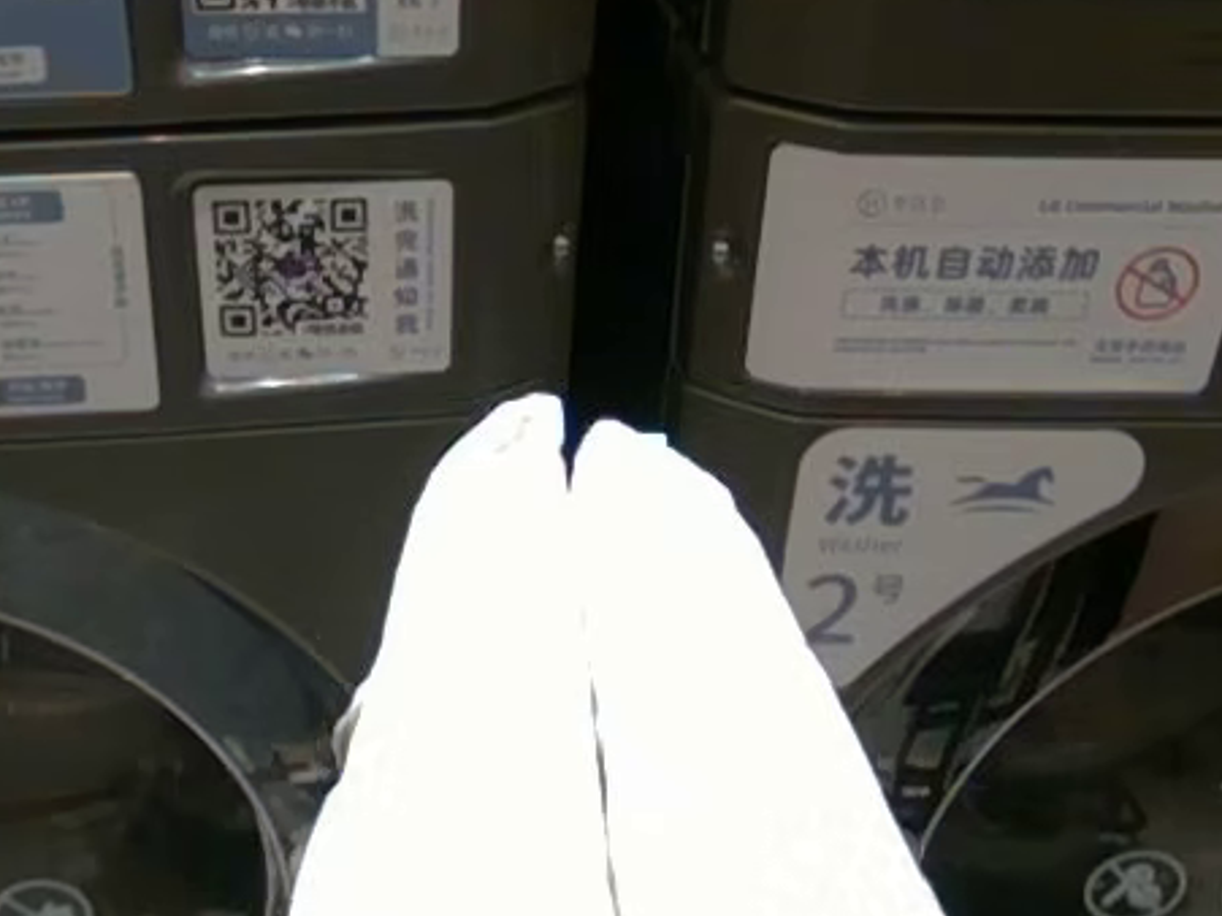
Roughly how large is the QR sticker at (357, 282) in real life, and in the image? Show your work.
Physical size ≈ 9.9 cm
Opposite edges: (201, 289), (450, 278)
Size in pixels = √((450 − 201)² + (289 − 278)²) = 249 px
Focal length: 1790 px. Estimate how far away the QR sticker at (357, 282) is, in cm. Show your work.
Depth = focal length × physical size / size in pixels = 1790 × 9.9 / 249 = 71.2 cm
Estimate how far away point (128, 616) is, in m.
0.811
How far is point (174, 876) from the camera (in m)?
0.930
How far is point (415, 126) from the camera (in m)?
0.672
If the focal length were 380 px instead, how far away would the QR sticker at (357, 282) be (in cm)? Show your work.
Depth = focal length × physical size / size in pixels = 380 × 9.9 / 249 = 15.1 cm
